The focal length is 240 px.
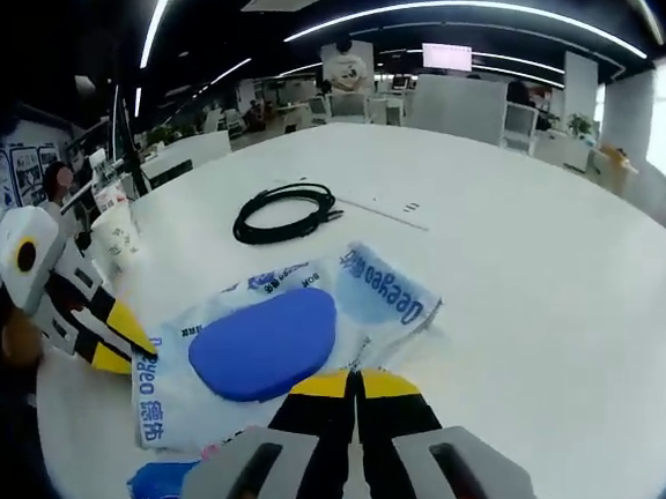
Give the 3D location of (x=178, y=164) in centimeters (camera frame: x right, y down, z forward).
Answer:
(-127.0, -70.5, 163.7)

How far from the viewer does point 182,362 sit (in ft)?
0.442

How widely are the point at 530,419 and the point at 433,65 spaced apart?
3394 millimetres

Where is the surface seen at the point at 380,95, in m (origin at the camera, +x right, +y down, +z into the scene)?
(0.623, -2.163, 2.895)

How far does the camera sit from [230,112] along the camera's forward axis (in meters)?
4.767

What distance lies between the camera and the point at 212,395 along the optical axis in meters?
0.116

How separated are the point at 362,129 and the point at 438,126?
44.6 cm

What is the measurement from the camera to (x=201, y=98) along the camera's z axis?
4396 mm

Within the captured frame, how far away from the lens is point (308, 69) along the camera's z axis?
13.878 feet

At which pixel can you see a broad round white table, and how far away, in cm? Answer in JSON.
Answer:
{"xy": [560, 281], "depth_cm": 15.9}

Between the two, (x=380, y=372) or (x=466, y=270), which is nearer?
(x=380, y=372)

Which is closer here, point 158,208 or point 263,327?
point 263,327

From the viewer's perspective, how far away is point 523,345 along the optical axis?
0.123 m

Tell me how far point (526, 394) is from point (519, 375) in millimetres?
15

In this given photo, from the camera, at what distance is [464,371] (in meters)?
0.122

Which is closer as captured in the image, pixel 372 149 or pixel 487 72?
pixel 372 149

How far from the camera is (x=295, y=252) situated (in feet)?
0.792

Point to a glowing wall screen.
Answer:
(448,57)

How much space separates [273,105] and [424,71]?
11.882 ft
